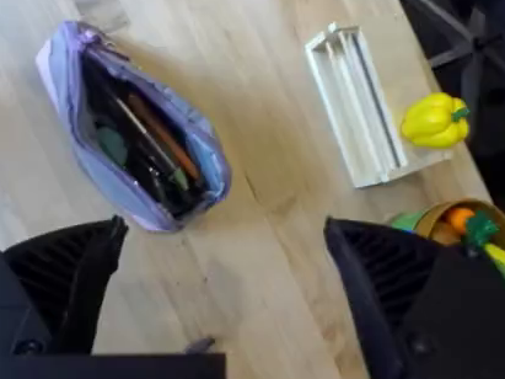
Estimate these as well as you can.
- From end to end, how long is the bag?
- Around 20.8 cm.
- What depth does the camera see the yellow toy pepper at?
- Around 46.8 cm.
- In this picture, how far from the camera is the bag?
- Around 42.4 cm.
